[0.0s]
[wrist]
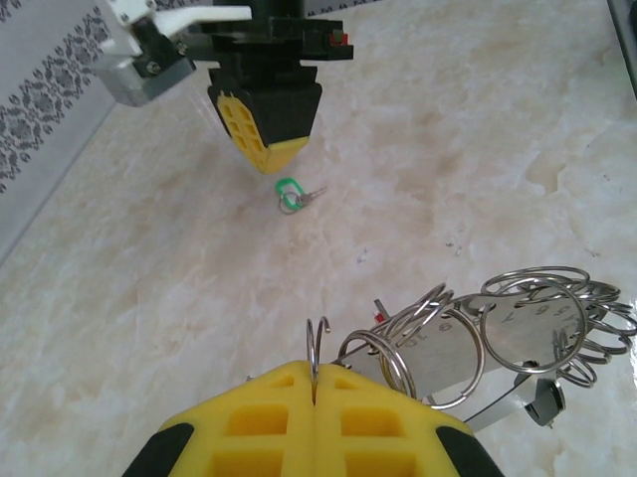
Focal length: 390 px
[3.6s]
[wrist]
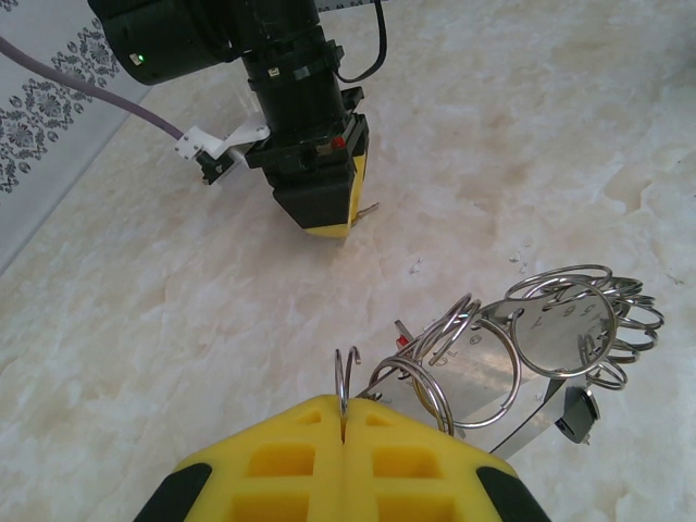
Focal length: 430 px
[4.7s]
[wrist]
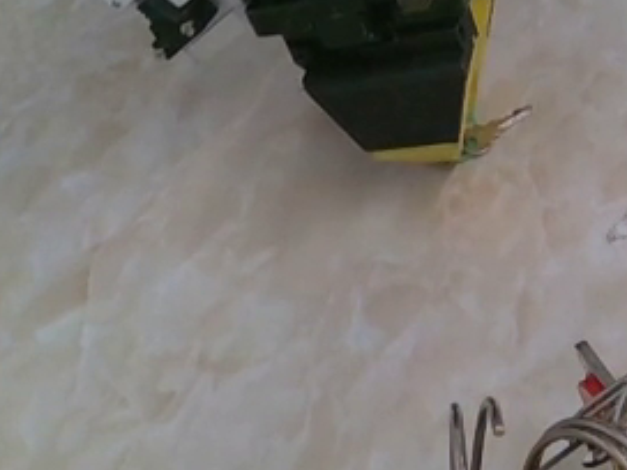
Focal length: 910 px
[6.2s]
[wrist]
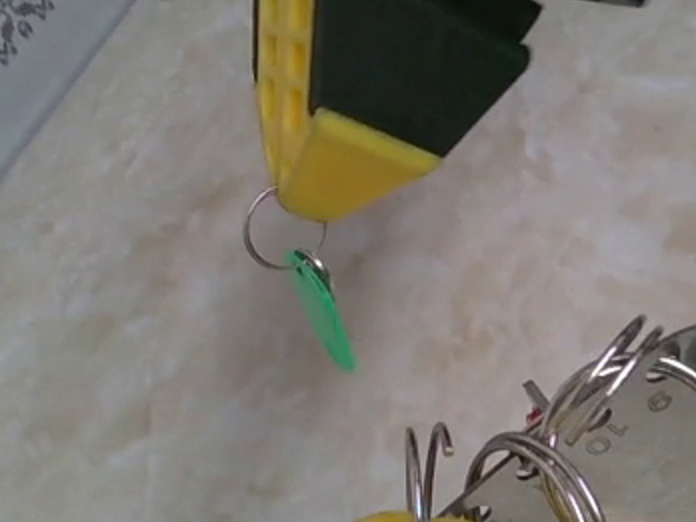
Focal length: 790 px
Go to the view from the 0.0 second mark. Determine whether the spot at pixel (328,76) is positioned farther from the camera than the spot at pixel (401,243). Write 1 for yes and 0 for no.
1

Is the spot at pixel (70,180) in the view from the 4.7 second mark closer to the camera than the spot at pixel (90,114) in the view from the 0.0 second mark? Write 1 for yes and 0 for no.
1

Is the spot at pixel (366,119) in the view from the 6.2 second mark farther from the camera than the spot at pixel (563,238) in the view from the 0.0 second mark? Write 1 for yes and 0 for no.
0

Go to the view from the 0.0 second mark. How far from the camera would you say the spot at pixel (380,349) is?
4.3 in.

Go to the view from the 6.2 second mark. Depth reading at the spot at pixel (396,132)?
7.2 in.

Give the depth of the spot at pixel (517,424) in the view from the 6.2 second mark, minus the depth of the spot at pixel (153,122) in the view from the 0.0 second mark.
-10.0 in.

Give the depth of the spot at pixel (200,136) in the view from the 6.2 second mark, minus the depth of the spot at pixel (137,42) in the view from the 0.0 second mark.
15.3 in.

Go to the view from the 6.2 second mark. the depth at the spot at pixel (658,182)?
15.3 in.

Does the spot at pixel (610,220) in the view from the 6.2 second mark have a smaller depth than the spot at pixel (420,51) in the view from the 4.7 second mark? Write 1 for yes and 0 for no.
0

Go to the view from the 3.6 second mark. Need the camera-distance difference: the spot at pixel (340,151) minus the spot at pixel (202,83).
-13.6 in.

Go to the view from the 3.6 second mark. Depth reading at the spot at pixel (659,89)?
14.0 in.

